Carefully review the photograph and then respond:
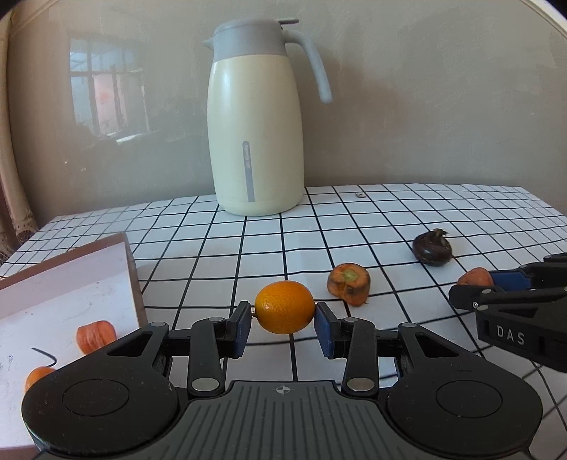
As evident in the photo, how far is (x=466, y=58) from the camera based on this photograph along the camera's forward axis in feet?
1.121

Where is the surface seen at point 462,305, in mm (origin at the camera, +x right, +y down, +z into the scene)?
(137, 46, 166)

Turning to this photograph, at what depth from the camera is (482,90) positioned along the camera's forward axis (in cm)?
37.4

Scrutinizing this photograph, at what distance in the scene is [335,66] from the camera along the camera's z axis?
37.2cm

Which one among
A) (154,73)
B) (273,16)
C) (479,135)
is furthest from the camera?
(479,135)

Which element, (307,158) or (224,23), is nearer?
(224,23)

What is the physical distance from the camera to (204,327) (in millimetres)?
94

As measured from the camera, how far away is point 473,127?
1.372 feet

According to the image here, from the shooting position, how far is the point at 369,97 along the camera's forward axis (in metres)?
0.399

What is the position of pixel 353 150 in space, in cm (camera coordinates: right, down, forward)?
(12.6, -17.0, 44.9)

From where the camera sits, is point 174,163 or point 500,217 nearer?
point 500,217

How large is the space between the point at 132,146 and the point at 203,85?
0.585 ft

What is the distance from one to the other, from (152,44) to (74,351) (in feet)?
1.582

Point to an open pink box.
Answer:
(127, 268)

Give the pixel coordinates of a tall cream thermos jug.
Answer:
(255, 142)

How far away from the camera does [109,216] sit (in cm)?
40.9

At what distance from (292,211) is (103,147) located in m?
0.401

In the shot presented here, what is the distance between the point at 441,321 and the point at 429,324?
12mm

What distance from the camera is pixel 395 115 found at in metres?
0.415
